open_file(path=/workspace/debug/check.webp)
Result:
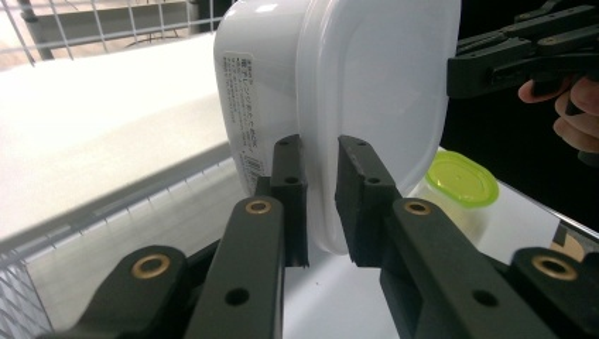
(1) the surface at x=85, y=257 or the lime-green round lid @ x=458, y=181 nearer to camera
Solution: The surface at x=85, y=257
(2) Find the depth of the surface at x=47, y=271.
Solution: Around 295 millimetres
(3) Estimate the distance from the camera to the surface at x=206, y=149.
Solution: Around 184 millimetres
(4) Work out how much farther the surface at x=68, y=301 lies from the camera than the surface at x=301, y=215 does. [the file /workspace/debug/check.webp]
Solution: Around 195 millimetres
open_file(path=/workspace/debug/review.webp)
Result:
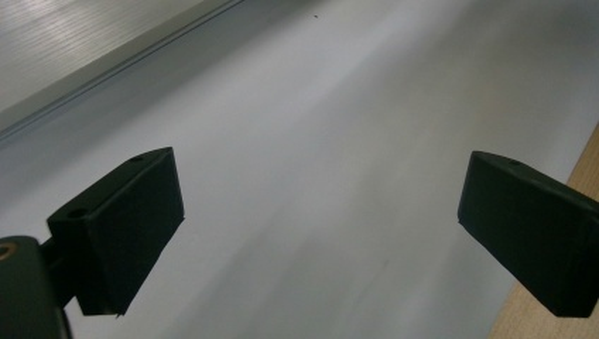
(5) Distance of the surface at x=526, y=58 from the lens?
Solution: Around 199 millimetres
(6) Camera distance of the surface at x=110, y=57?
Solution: Around 182 millimetres
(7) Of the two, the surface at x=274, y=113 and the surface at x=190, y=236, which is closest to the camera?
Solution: The surface at x=190, y=236
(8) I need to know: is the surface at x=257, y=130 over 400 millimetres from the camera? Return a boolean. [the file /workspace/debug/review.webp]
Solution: False
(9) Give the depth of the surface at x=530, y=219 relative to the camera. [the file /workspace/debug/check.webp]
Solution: Around 471 millimetres
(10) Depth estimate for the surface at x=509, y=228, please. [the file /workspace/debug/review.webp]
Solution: Around 75 millimetres
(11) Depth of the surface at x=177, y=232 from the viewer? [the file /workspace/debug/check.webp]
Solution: Around 345 millimetres
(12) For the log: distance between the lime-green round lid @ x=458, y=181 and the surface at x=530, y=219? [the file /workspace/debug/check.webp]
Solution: Around 158 millimetres
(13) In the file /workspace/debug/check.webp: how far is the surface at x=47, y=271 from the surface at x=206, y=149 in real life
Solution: Around 246 millimetres
